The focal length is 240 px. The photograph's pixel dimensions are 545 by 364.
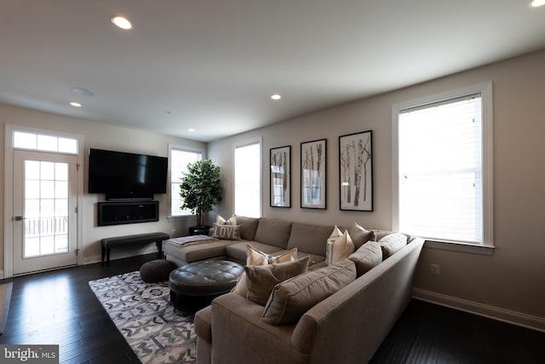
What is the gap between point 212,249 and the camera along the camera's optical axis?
12.6 ft

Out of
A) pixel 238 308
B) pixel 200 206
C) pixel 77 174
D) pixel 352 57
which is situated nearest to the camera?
pixel 238 308

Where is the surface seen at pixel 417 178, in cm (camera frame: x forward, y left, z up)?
(310, -191, 4)

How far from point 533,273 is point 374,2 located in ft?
9.76

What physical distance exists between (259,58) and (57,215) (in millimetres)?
4555

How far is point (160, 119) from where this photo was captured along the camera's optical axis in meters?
4.50

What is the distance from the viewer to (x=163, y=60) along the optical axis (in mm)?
2494

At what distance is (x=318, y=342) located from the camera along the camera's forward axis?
1.09 meters

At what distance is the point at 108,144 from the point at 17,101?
4.61 feet

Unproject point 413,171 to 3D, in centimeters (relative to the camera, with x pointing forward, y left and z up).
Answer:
(313, -188, 14)

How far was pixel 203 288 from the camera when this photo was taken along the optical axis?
2500mm

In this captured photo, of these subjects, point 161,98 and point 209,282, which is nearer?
point 209,282

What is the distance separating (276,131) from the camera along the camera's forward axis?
15.6ft

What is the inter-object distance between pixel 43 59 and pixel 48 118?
235cm

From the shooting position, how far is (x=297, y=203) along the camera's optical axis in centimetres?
435

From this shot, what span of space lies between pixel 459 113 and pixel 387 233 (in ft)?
5.43

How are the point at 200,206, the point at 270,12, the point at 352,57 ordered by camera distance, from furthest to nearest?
the point at 200,206
the point at 352,57
the point at 270,12

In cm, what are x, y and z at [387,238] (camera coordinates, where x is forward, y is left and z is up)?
(258, -126, -62)

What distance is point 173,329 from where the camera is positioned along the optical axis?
2.38 meters

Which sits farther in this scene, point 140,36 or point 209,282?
point 209,282

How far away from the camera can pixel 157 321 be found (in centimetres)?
251

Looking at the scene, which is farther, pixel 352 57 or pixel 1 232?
pixel 1 232

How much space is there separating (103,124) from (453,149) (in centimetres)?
600
